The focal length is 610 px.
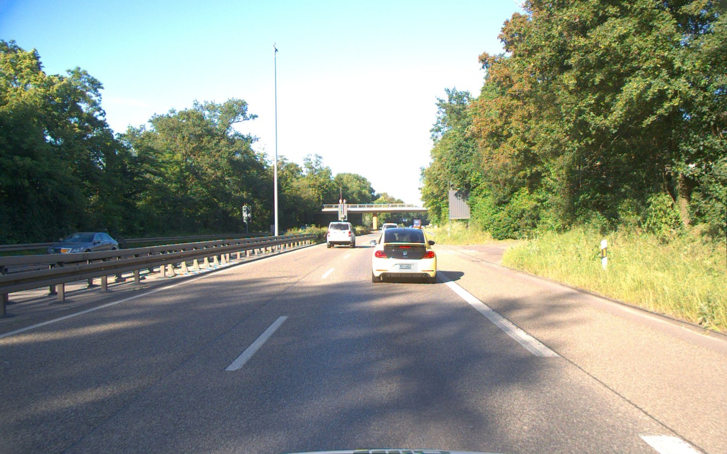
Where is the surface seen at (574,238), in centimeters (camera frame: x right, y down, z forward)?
(832, 59, 2478)

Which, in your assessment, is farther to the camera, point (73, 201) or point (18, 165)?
point (73, 201)

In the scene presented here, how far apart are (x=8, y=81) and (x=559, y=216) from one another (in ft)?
124

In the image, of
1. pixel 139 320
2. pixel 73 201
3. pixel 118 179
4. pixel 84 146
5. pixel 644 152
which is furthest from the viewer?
pixel 118 179

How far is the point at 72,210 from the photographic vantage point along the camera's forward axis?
4354cm

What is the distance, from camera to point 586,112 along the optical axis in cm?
1684

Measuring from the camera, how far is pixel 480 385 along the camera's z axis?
19.8 ft

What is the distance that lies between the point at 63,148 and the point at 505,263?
33.6m

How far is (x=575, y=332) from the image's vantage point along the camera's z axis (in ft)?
30.1

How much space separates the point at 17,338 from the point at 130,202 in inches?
2024

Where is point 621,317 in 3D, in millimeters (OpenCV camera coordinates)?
(4421, 1574, 10739)

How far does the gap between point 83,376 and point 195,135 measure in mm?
69582

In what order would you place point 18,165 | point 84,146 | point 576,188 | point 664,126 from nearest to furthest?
point 664,126 → point 576,188 → point 18,165 → point 84,146

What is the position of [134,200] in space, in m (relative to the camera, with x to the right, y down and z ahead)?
(-21.90, -2.00, 57.03)

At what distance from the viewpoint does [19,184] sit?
36.3 m

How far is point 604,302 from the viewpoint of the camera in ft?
42.4

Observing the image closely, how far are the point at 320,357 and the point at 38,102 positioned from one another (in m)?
40.5

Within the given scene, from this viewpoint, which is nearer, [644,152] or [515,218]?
[644,152]

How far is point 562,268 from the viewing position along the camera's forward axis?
57.4ft

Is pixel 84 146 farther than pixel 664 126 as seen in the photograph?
Yes

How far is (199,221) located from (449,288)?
214 ft

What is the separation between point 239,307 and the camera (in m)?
11.8

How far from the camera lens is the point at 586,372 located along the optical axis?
661cm
